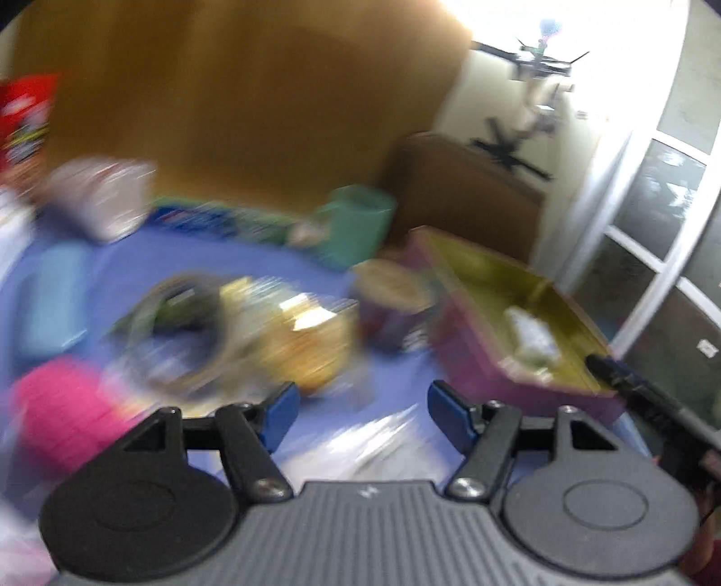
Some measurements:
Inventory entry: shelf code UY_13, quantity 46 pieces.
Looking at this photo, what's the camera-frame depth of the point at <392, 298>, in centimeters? 32.4 cm
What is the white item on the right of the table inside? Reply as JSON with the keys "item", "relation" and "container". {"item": "white item", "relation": "in", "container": "open box"}
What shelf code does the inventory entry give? UY_13
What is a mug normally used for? Drinking hot drinks
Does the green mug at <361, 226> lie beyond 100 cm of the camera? nope
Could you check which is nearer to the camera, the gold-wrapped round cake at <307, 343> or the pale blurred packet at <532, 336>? the gold-wrapped round cake
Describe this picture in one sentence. A blurry view over a gripper shows a table with a blue surface, covered in assorted items such as wrapped packets, a mug, a roll of tape and an open box, with a window to the right.
